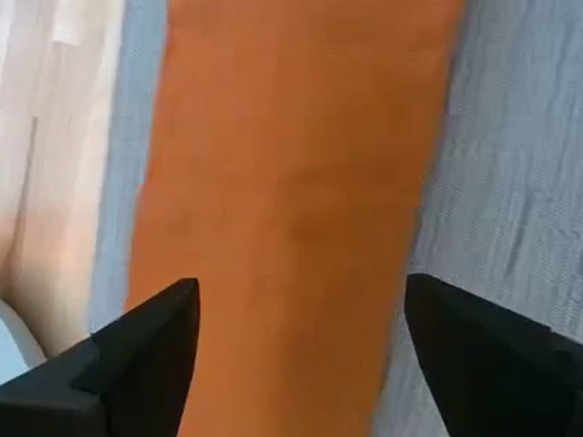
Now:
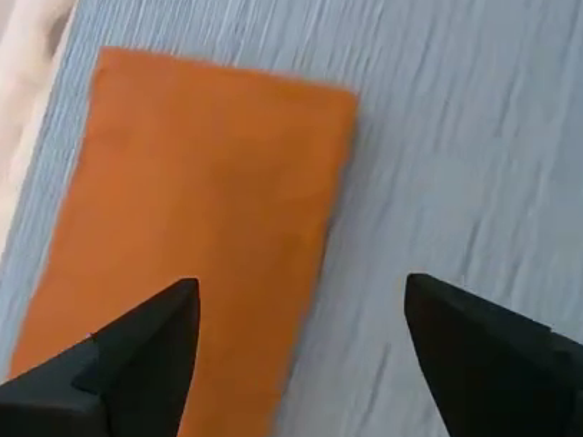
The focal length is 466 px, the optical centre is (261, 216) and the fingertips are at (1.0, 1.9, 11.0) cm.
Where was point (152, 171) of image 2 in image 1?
[244, 41]
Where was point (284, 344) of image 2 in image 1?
[408, 200]
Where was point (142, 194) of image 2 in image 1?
[236, 68]
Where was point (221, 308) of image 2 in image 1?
[331, 170]
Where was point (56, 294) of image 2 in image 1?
[162, 187]
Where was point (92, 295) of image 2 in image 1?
[198, 183]
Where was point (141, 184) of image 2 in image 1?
[233, 57]
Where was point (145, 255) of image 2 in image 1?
[247, 132]
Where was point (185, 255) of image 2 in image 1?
[289, 124]
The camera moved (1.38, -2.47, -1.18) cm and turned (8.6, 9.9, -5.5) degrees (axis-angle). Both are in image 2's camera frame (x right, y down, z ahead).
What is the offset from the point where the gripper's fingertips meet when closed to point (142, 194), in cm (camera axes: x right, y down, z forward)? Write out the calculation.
Match in image 1: (236, 68)
Lens distortion: small
With the camera's turn undone = (236, 68) rotated by (-8.6, -9.9, 5.5) degrees = (167, 134)
Parallax in y = 134 - 194 = -60 px
Pixels from centre = 134 - 216 = -82 px
Depth = (focal length * move down - pixels from centre * move ahead) / parallax = (466 * (-2.47) - (-82) * (-1.18)) / (-60) = (-1151.02 - 96.76) / (-60) = -1247.78 / (-60) = 20.8 cm
Right of the camera = (x - centre x) * depth / focal length = (142 - 261) * 20.8 / 466 = -5.3 cm
Down from the camera = (y - centre y) * depth / focal length = (194 - 216) * 20.8 / 466 = -1.0 cm
Offset = (right, down, depth) - fingertips = (-5.3, -1.0, 20.8) - (1.0, 1.9, 11.0) = (-6.3, -2.9, 9.8) cm
Would closing now pinch that exact spot? no
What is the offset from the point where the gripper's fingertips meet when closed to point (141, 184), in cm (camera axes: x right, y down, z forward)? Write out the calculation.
Match in image 1: (233, 57)
Lens distortion: small
With the camera's turn undone = (233, 57) rotated by (-8.6, -9.9, 5.5) degrees = (165, 124)
Parallax in y = 124 - 184 = -60 px
Pixels from centre = 124 - 216 = -92 px
Depth = (focal length * move down - pixels from centre * move ahead) / parallax = (466 * (-2.47) - (-92) * (-1.18)) / (-60) = (-1151.02 - 108.56) / (-60) = -1259.58 / (-60) = 21.0 cm
Right of the camera = (x - centre x) * depth / focal length = (141 - 261) * 21.0 / 466 = -5.4 cm
Down from the camera = (y - centre y) * depth / focal length = (184 - 216) * 21.0 / 466 = -1.4 cm
Offset = (right, down, depth) - fingertips = (-5.4, -1.4, 21.0) - (1.0, 1.9, 11.0) = (-6.4, -3.3, 10.0) cm
Would closing now pinch that exact spot? no
